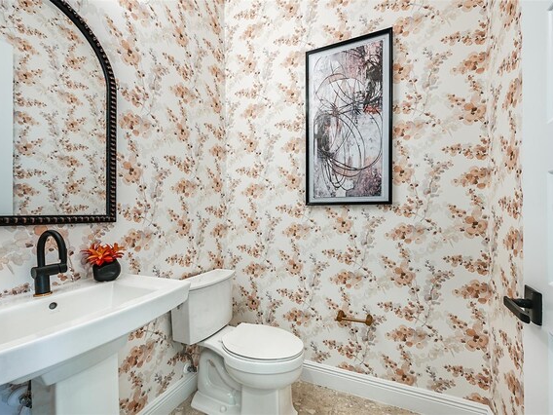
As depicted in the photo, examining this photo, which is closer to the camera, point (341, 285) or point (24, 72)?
point (24, 72)

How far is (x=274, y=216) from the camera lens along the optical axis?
1872 mm

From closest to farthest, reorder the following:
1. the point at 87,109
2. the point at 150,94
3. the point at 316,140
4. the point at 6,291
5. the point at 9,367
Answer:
the point at 9,367 < the point at 6,291 < the point at 87,109 < the point at 150,94 < the point at 316,140

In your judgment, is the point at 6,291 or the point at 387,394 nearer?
the point at 6,291

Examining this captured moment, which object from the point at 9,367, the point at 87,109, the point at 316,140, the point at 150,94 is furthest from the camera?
the point at 316,140

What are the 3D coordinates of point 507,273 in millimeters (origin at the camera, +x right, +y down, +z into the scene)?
(938, 267, 1094)

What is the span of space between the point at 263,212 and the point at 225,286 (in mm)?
558

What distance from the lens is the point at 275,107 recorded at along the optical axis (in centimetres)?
186

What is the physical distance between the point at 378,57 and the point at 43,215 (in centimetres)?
180

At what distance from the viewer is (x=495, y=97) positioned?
1245mm

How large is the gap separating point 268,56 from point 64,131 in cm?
135

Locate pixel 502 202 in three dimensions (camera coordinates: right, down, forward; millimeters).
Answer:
(972, -23, 1157)

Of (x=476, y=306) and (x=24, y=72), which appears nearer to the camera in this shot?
(x=24, y=72)

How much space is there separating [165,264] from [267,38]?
5.42ft

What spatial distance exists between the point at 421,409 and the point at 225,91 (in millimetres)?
2383

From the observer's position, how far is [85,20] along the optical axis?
1.17 m

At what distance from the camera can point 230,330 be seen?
166 centimetres

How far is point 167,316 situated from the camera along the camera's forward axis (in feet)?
5.02

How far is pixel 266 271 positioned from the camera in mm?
1895

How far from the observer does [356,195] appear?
1605 mm

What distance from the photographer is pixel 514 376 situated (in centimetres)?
103

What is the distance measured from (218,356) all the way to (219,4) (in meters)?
2.40

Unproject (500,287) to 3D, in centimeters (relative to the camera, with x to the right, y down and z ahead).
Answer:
(98, 35, 117)
